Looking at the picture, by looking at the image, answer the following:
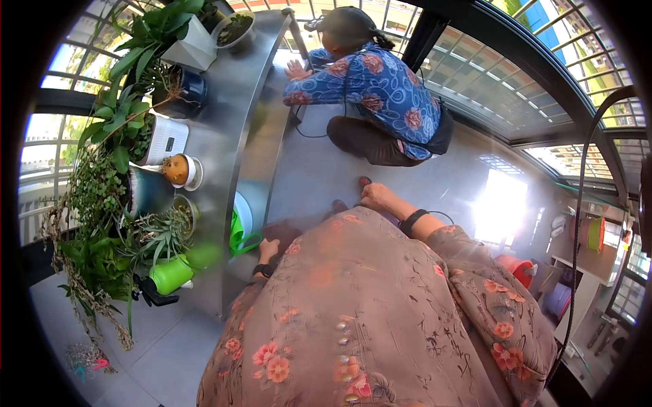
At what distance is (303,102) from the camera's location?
25.42 inches

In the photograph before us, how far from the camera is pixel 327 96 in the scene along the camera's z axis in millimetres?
628

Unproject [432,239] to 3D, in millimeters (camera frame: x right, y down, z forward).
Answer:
(186, 64, 373)

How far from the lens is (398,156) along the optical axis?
839mm

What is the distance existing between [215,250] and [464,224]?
1490 millimetres

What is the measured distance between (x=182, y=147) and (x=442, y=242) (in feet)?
2.561

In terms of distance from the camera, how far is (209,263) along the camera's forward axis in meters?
0.595

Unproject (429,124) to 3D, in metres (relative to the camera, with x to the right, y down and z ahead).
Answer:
(0.377, -0.335, 0.745)

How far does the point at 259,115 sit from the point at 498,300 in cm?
107.4

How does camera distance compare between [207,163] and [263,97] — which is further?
[263,97]

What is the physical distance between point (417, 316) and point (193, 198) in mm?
699

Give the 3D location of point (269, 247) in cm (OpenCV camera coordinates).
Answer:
(-20.4, 12.5, 60.8)

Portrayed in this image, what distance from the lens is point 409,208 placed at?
46.6 centimetres

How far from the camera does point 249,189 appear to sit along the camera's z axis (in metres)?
1.061

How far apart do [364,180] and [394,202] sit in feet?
2.746

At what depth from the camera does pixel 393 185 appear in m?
1.315

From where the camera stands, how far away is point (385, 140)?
0.825 m

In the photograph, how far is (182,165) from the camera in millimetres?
478

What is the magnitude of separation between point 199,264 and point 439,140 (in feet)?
3.474
